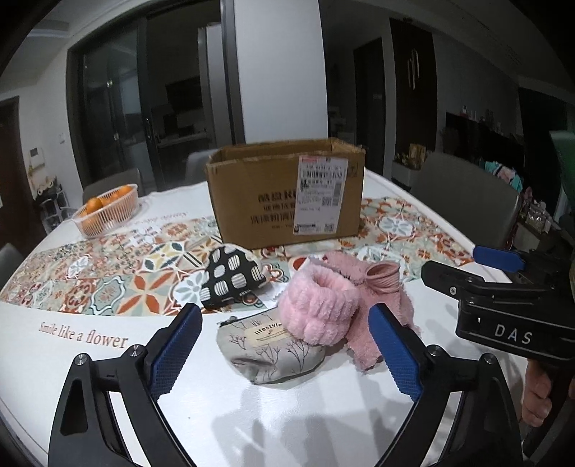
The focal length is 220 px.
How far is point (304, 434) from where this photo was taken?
13.6 cm

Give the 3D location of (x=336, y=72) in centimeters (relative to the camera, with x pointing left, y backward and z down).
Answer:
(-89.9, -288.7, -296.0)

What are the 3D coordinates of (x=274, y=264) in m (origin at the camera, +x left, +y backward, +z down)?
(0.016, -0.332, 0.030)

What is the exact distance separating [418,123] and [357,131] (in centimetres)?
129.7

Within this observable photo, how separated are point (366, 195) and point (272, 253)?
32.3cm

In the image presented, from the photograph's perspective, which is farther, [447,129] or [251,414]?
[447,129]

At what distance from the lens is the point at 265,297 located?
27.3cm

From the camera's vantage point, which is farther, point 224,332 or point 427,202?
point 427,202

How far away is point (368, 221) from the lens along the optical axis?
42.4 centimetres

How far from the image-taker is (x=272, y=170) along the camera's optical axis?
0.291 m

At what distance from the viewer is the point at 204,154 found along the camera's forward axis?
74.6 cm

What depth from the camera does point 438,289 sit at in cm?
12.0

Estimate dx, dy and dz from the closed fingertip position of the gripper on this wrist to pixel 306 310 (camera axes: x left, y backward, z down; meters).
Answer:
(-0.018, -0.048, 0.020)

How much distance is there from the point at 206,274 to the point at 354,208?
24.6cm

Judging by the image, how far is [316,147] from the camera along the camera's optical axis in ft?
1.363

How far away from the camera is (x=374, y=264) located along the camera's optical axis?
0.795 ft

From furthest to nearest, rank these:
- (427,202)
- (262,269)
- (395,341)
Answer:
(427,202) > (262,269) > (395,341)

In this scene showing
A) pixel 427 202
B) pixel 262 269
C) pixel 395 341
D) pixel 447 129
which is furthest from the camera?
pixel 447 129

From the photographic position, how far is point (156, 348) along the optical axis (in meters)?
0.070

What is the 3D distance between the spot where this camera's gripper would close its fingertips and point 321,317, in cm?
5.8

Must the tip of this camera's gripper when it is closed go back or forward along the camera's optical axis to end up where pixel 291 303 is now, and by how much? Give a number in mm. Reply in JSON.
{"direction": "forward", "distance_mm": 60}

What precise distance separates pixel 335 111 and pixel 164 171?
313.6cm

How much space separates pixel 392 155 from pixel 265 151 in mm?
2544

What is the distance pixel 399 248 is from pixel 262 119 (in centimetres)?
135.8

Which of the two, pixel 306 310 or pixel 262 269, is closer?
pixel 306 310

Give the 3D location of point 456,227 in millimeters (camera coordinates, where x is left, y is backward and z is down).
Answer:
(-415, -416, -41)

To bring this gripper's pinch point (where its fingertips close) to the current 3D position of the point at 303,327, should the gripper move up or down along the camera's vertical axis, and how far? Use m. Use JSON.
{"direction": "down", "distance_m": 0.036}
